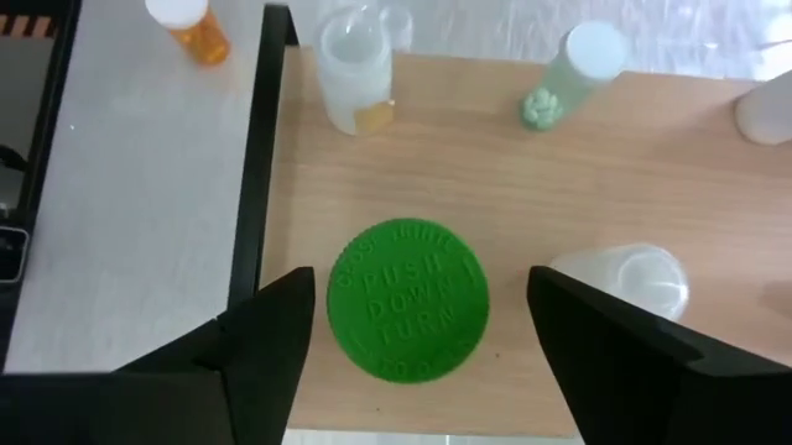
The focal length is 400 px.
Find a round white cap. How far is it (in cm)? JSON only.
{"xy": [595, 42], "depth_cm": 15.9}
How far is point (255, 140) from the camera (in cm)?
17.6
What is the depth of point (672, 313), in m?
0.14
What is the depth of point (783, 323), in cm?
20.3
